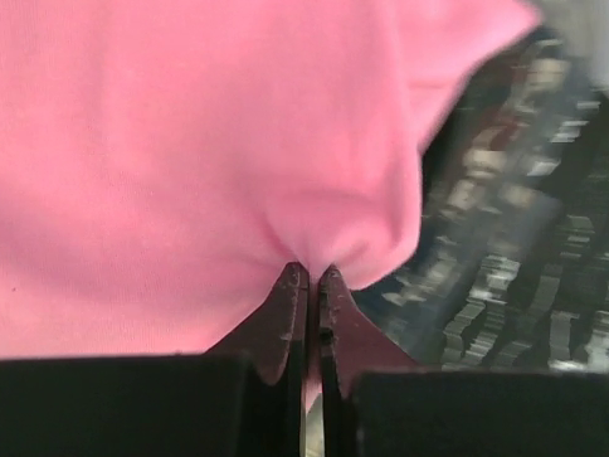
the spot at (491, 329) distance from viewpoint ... 13.2 in
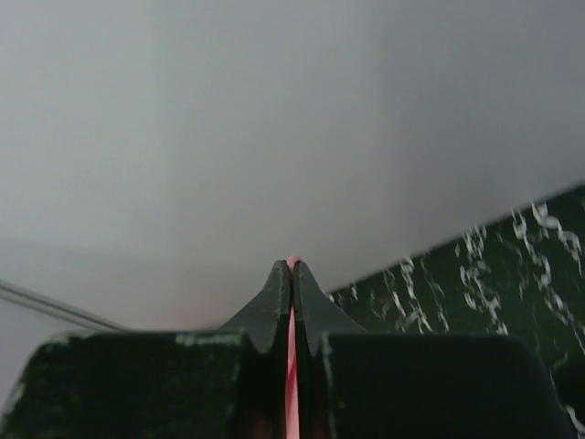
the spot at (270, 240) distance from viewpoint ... 27.9 in
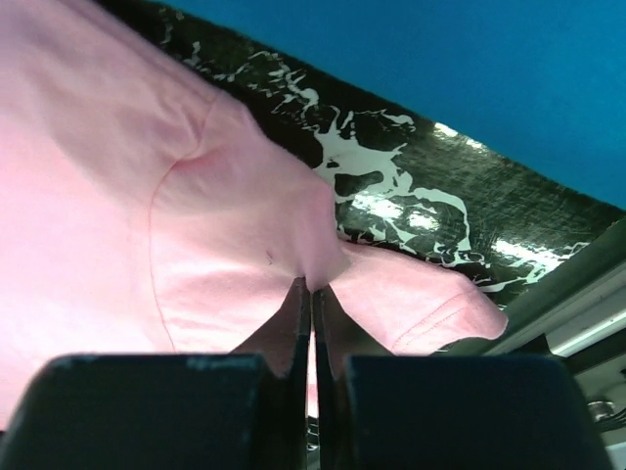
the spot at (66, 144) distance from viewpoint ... 5.1 in
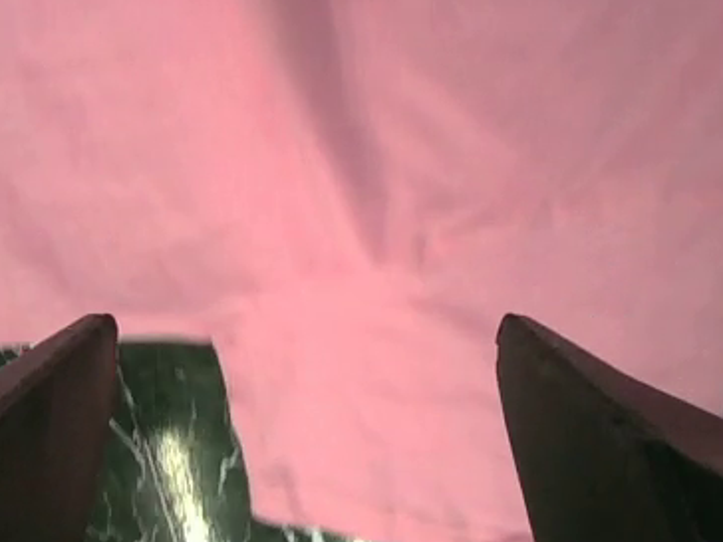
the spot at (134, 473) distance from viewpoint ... 14.7 in
